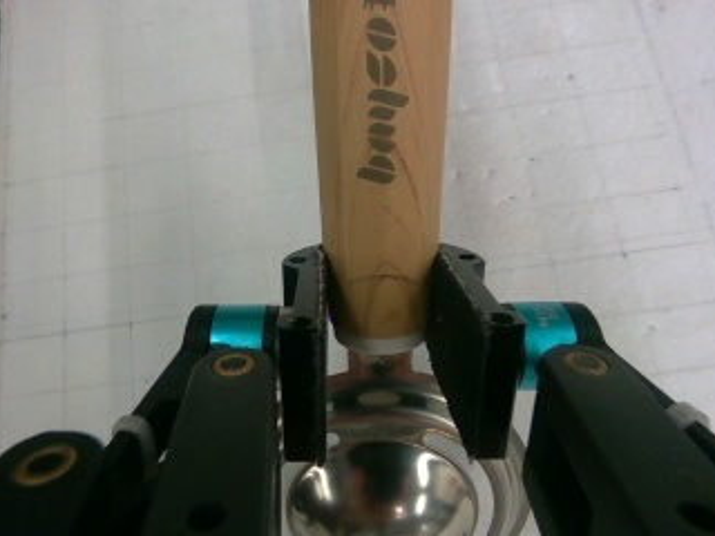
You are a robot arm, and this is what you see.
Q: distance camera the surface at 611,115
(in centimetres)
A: I'd say 18.0 centimetres.
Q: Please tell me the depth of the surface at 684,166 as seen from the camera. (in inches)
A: Looks like 6.9 inches.
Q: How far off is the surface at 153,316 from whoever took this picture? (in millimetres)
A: 163 millimetres, roughly.
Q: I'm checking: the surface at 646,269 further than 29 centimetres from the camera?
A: No
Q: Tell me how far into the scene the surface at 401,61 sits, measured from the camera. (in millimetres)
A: I'd estimate 78 millimetres.
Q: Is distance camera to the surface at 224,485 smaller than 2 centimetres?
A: No
